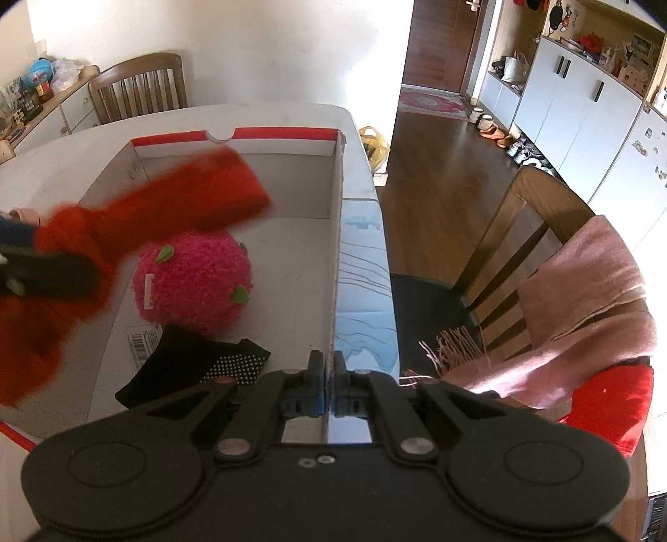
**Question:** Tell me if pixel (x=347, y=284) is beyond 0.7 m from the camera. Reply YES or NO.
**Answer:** NO.

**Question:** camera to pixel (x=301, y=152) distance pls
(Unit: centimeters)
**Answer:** 26.3 cm.

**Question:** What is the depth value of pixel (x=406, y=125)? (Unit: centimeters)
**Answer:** 195.1 cm.

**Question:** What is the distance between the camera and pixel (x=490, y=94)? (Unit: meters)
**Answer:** 2.043 m.

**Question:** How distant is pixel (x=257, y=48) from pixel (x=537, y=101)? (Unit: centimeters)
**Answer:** 186.3 cm.

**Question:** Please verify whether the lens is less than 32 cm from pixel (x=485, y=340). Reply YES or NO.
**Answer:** NO.

